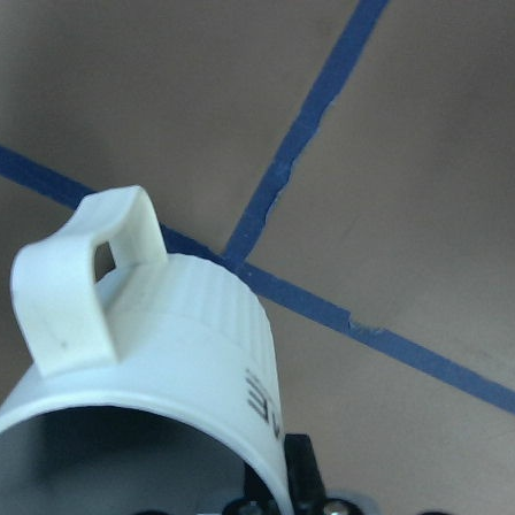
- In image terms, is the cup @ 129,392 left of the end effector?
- Yes.
